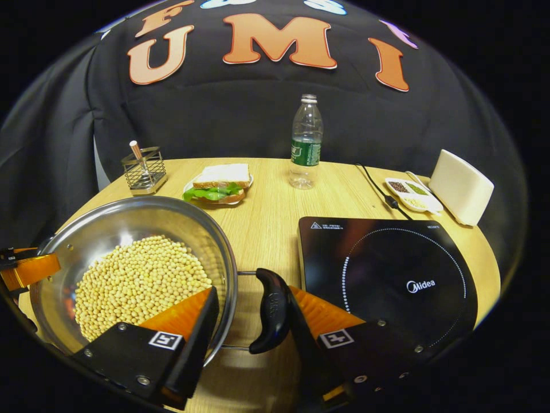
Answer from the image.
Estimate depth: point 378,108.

19.4 inches.

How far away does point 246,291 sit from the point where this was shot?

7.4 inches.

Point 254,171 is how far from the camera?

18.6 inches.

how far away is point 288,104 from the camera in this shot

20.3 inches.

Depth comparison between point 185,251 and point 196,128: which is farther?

Point 196,128.

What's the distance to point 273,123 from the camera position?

22.3 inches.

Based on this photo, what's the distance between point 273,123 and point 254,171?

9.6 inches.

